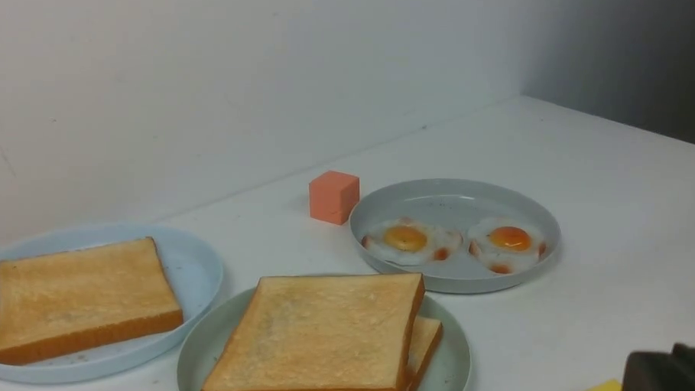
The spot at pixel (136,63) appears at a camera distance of 58.7 cm.
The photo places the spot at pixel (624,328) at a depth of 49.0 cm.
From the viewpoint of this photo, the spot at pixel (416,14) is 78.7 cm away.
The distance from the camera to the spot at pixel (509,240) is 59.4 cm.
